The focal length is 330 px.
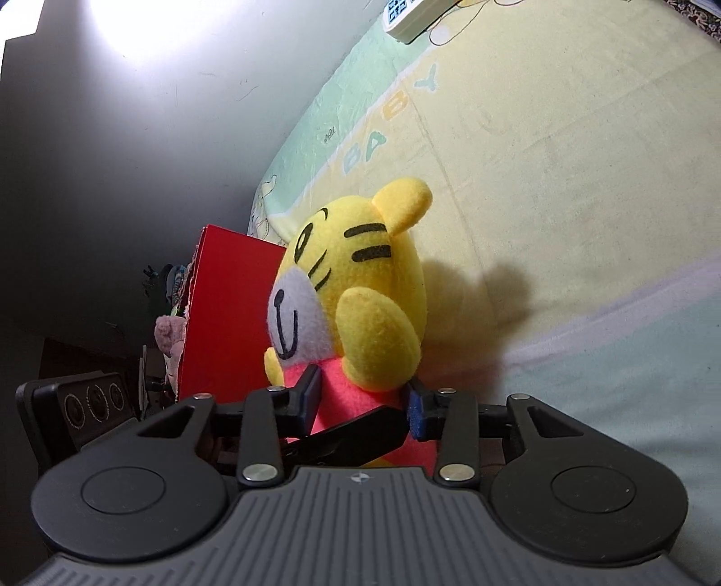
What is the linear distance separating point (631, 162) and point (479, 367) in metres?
0.134

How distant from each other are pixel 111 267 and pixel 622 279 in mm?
1471

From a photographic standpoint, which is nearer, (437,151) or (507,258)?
(507,258)

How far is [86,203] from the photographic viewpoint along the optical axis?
74.4 centimetres

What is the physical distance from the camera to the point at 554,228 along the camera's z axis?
148 mm

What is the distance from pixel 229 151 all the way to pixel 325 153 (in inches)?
14.76

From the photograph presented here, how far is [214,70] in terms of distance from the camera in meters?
0.494

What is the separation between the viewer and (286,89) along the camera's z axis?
56.1 cm

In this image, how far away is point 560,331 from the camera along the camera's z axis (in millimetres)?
136

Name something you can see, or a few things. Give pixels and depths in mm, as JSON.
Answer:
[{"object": "pink plush", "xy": [167, 334], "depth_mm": 392}]

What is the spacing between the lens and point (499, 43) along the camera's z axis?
0.195 m

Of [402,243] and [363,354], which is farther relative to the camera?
[402,243]

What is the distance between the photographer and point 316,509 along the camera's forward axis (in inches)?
1.86

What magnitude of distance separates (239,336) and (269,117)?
0.520m

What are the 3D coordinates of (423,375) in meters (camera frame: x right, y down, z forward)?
(0.038, 0.051, 0.203)

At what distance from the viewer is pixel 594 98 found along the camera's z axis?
129 millimetres

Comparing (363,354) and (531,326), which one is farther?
(531,326)

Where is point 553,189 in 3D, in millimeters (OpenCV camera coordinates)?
(101, -54, 151)
